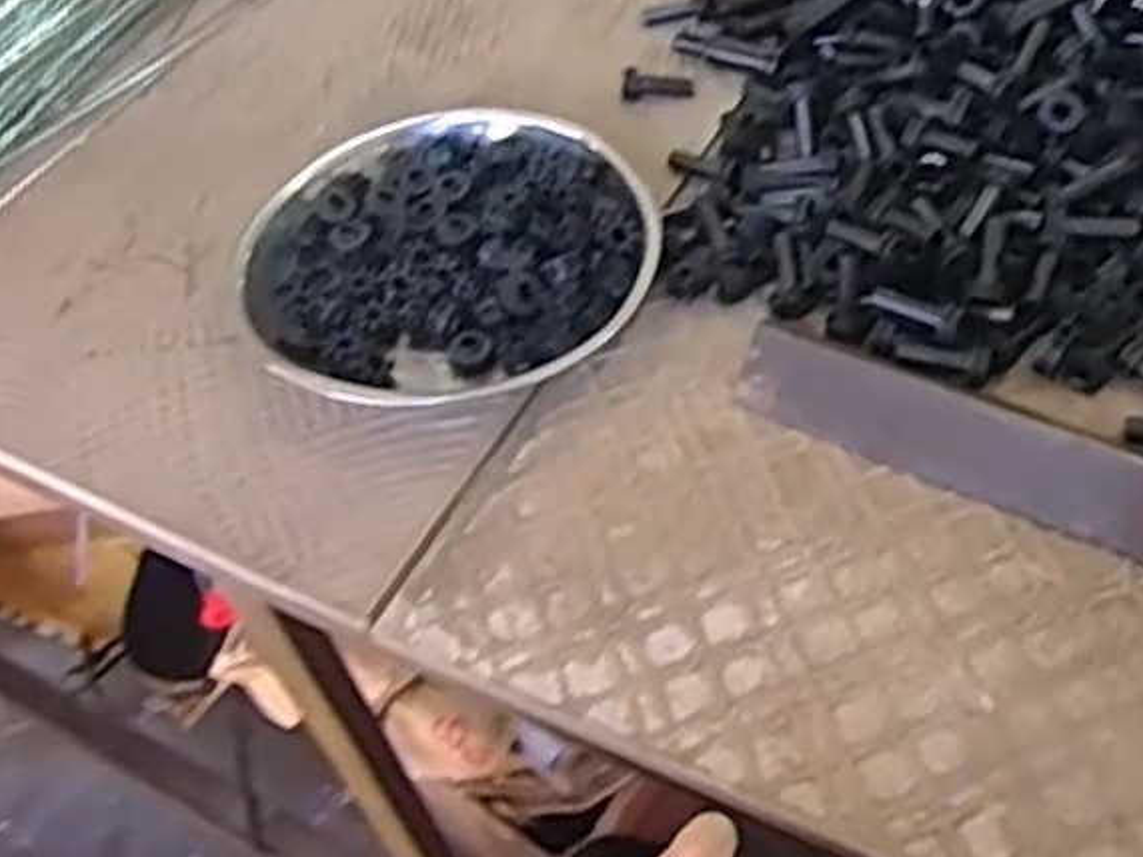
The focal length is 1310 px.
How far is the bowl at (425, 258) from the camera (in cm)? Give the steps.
Opposite edges: (238, 255), (662, 255)
True size ≈ 19.4 cm
Apparent size = 662 − 238 = 424 px
Depth = focal length × true size / apparent size = 1310 × 19.4 / 424 = 59.9 cm
